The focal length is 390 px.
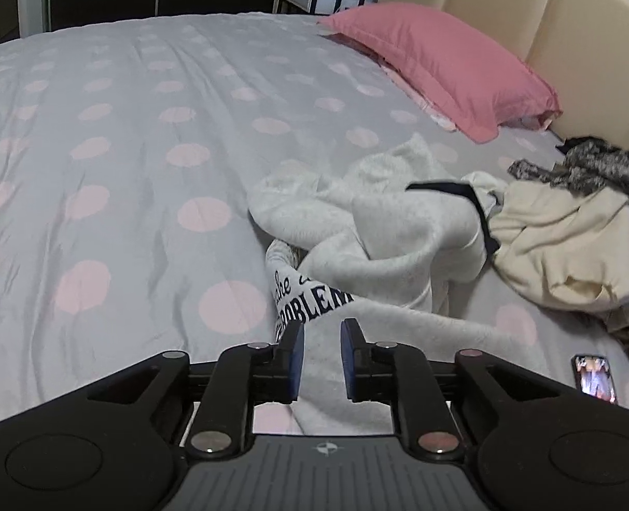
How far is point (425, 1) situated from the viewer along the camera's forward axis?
4.373 ft

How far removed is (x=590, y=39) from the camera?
776 millimetres

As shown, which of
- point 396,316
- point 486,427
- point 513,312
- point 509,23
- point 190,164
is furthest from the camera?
point 509,23

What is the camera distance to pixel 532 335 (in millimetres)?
440

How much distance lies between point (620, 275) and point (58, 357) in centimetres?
66.5

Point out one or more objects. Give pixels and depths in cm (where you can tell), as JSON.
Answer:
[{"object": "white sweatshirt", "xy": [376, 221]}, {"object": "bed", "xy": [116, 124], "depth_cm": 61.7}]

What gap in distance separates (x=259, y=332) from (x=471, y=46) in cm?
101.2

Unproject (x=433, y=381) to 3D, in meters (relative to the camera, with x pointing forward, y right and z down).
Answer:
(0.080, 0.026, 0.028)

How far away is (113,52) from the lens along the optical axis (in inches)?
34.50

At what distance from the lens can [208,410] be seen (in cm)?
6.9

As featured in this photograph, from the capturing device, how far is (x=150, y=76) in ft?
2.575

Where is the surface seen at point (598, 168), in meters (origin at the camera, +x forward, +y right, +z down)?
(0.456, 0.429, -0.126)

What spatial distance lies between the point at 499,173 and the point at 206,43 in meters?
0.901

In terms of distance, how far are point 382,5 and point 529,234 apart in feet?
3.321

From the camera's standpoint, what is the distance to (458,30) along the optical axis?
97.2 cm

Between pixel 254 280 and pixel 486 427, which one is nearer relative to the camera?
pixel 486 427

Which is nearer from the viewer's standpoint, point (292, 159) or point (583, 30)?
point (292, 159)

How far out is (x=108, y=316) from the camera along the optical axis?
353 mm
